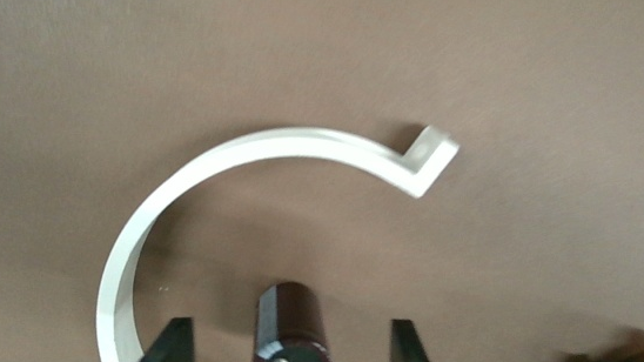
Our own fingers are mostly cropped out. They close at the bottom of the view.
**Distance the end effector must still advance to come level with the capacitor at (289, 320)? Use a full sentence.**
Depth-wise, along the approach, the capacitor at (289, 320) lies in front of the fingers by 12 millimeters.

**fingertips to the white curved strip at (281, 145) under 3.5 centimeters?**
no

